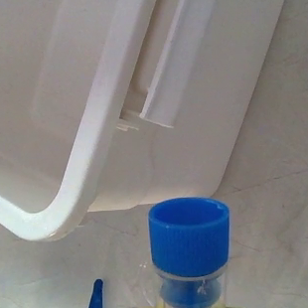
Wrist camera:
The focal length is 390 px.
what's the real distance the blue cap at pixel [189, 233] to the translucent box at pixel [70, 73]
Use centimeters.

40.7 cm.

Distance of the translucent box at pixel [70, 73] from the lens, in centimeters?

43.4 cm.

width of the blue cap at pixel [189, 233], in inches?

0.6 in.

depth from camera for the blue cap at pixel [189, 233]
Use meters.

0.070 m.

